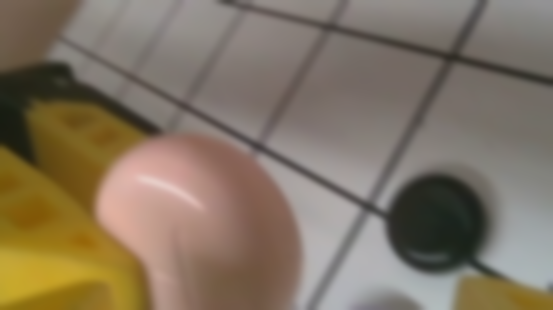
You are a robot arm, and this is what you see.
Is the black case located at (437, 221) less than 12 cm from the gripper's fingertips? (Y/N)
N
